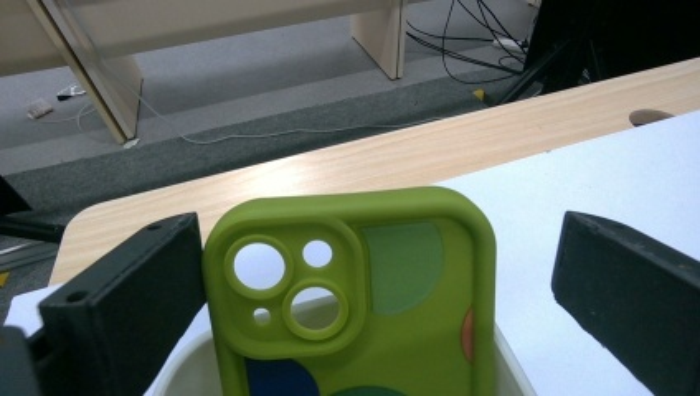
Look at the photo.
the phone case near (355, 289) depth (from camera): 4 inches
